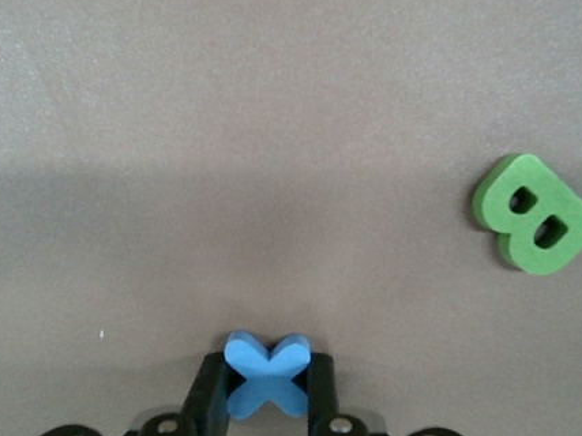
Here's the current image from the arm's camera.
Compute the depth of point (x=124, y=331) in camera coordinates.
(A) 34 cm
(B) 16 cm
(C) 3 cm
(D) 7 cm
(B) 16 cm
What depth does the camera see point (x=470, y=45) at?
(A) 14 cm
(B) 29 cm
(A) 14 cm
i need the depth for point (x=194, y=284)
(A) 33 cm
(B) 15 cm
(B) 15 cm
